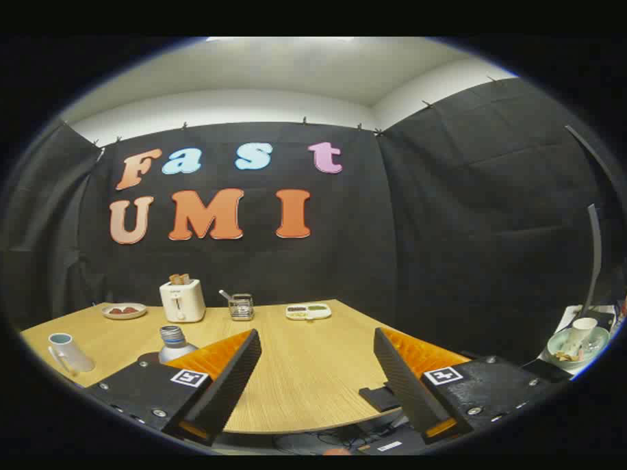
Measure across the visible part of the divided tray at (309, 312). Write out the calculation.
Actual size ≈ 19.1 cm
Opposite edges: (284, 313), (331, 310)
Size in the image = √((331 - 284)² + (313 - 310)²) = 47 px
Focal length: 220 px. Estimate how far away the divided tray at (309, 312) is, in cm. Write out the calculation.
Distance from the camera = focal length · actual size / size in the image = 220 · 19.1 / 47 = 89.4 cm
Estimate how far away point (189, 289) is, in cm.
72.7
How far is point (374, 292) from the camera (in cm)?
117.5
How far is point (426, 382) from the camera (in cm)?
6.6
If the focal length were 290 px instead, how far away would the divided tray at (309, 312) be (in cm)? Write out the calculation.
Distance from the camera = focal length · actual size / size in the image = 290 · 19.1 / 47 = 117.9 cm
